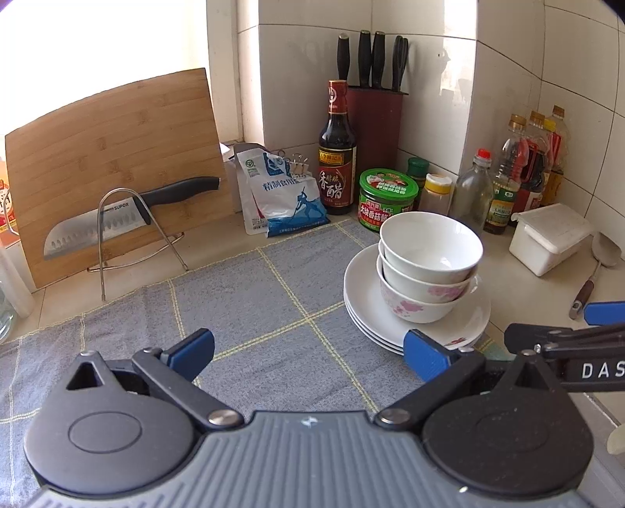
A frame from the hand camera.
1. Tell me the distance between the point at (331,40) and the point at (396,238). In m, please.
0.422
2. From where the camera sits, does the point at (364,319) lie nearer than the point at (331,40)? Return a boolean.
true
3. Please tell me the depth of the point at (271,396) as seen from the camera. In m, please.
0.266
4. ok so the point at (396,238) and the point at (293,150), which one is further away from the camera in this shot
point at (293,150)
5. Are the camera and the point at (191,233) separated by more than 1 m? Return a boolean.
false
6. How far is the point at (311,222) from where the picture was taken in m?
0.487
